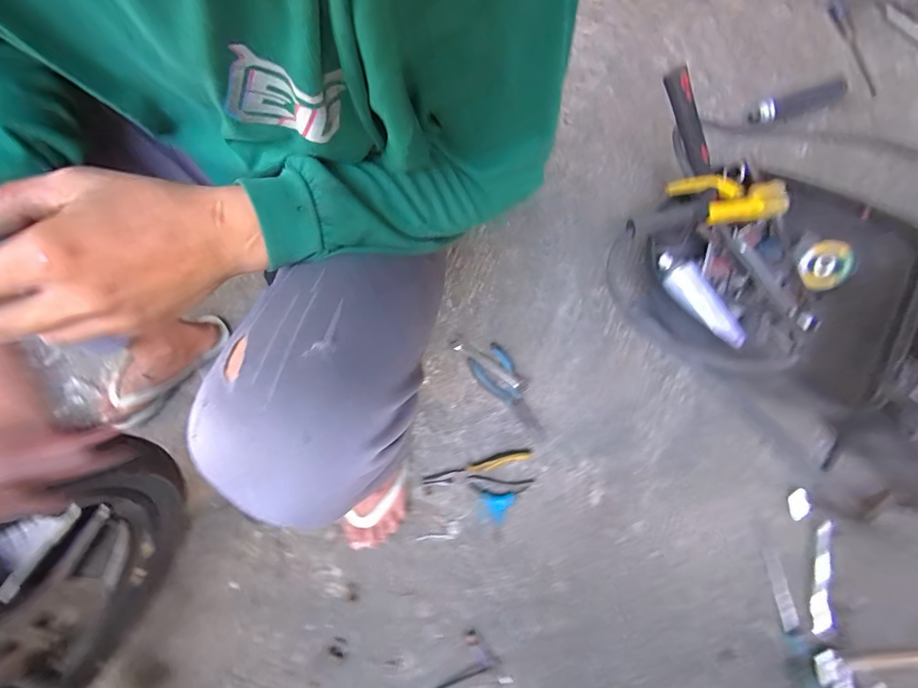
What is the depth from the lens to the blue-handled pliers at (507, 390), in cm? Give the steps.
Edge pixels: (481, 350), (539, 438)
True span parallel to the image plane: about 19.5 cm
Apparent span = sqrt((539 - 481)^2 + (438 - 350)^2) = 105 px
Focal length: about 400 px
Distance from the camera = focal length * true span / apparent span = 400 * 19.5 / 105 = 74.3 cm
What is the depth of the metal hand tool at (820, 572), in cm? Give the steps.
Edge pixels: (823, 522), (824, 639)
True span parallel to the image plane: about 18.3 cm
Apparent span = sqrt((824 - 823)^2 + (639 - 522)^2) = 117 px
Distance from the camera = focal length * true span / apparent span = 400 * 18.3 / 117 = 62.6 cm
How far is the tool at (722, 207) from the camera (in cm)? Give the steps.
Edge pixels: (667, 194), (788, 195)
True span parallel to the image plane: about 19.8 cm
Apparent span = sqrt((788 - 667)^2 + (195 - 194)^2) = 121 px
Distance from the camera = focal length * true span / apparent span = 400 * 19.8 / 121 = 65.5 cm
